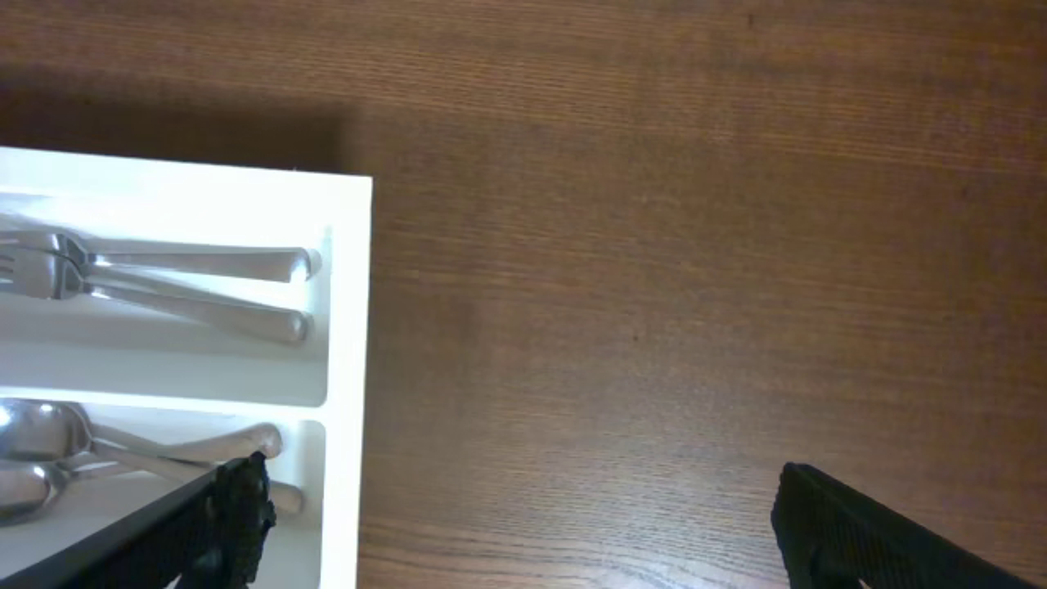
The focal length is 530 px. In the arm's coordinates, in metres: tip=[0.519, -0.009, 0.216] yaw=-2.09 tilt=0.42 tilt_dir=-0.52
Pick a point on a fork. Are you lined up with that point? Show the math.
Fork: at (41, 275)
Spot straight below the gripper: (520, 350)
Gap right in the image: about -0.273 m
Gap up in the image: about 0.042 m
Image right, in the arm's axes = (cos(yaw), sin(yaw)) = (cos(-2.09), sin(-2.09)) = (-0.496, -0.868)
Image up, in the arm's axes = (-sin(yaw), cos(yaw)) = (0.868, -0.496)
Move = gap right * image right + gap up * image up = -0.273 * (-0.496, -0.868) + 0.042 * (0.868, -0.496) = (0.172, 0.216) m
New position = tip + move = (0.519, -0.009) + (0.172, 0.216) = (0.691, 0.207) m
Distance to move = sqrt(0.172^2 + 0.216^2) = 0.276 m
Lined up (within 0.02 m)? 0.276 >= 0.02, so no
